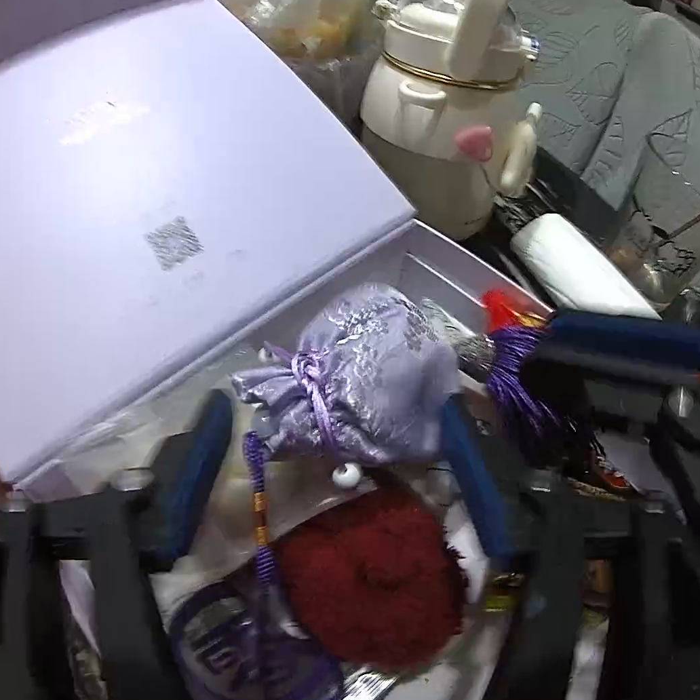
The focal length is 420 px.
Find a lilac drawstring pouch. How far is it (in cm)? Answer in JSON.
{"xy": [362, 389], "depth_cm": 11.3}
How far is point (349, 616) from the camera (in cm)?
9.9
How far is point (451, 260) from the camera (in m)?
0.202
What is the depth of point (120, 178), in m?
0.163
